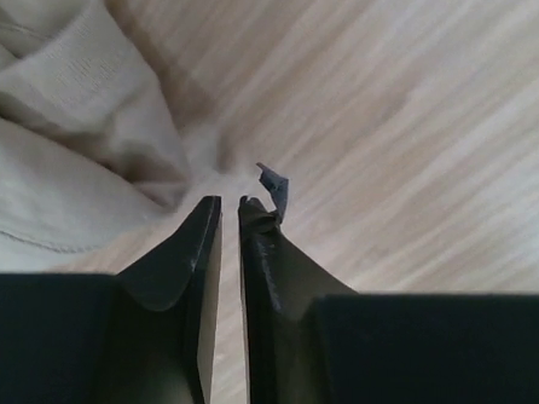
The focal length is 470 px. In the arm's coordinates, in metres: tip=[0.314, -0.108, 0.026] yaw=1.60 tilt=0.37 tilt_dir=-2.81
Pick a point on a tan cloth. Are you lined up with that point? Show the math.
Tan cloth: pixel (13, 142)
Where the gripper would land: (234, 185)
Offset right in the picture ≈ -0.064 m
Offset up in the picture ≈ 0.023 m
Picture right, in the arm's axes = (cos(yaw), sin(yaw)) = (cos(1.60), sin(1.60)) = (-0.029, 1.000)
Picture up, in the arm's axes = (-sin(yaw), cos(yaw)) = (-1.000, -0.029)
Move = offset right · picture right + offset up · picture up = -0.064 · (-0.029, 1.000) + 0.023 · (-1.000, -0.029) = (-0.021, -0.065) m
Target = tip + move = (0.314, -0.108) + (-0.021, -0.065) = (0.293, -0.173) m
Distance to move = √((-0.021)² + (-0.065)²) = 0.068 m
Lined up (within 0.02 m)? 0.068 ≥ 0.02, so no
